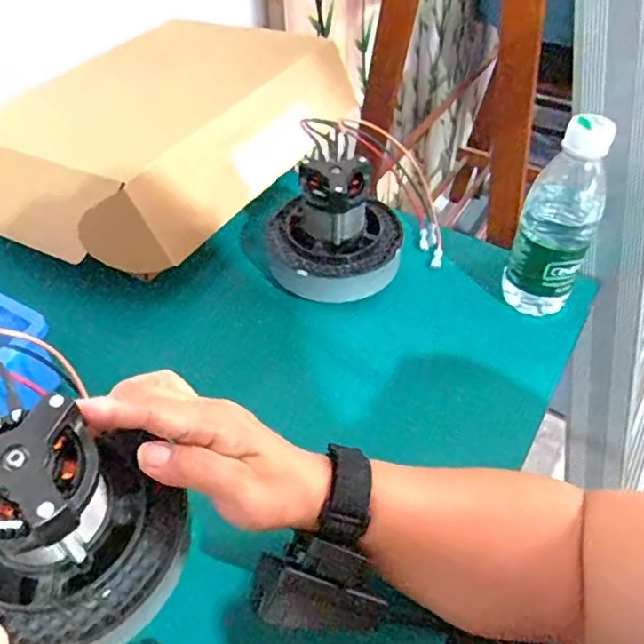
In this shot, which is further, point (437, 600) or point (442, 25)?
point (442, 25)

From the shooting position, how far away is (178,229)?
51.7 cm

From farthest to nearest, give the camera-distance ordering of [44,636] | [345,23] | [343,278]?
1. [345,23]
2. [343,278]
3. [44,636]

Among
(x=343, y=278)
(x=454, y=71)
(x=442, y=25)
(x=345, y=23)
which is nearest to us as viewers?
(x=343, y=278)

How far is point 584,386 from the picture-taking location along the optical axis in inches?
27.15

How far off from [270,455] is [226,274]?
1.008ft

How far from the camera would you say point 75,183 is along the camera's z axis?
0.490 m

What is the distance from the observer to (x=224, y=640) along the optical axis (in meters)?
0.354

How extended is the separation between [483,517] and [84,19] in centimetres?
102.9

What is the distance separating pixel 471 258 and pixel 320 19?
66.2 cm

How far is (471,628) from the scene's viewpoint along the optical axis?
1.122ft

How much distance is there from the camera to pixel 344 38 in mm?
1141

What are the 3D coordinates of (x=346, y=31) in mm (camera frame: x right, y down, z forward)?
(49, -567, 1125)

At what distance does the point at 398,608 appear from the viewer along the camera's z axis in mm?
350

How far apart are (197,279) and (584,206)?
0.362m

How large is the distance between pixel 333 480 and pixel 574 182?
1.081 feet

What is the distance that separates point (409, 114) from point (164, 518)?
4.682 ft

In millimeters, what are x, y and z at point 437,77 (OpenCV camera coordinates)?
(331, -702, 1659)

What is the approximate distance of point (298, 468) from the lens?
0.309 m

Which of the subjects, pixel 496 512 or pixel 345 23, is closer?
pixel 496 512

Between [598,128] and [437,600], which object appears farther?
[598,128]

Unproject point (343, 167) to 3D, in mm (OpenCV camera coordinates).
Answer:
(18, -134, 501)

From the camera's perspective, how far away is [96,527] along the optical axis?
0.928 ft
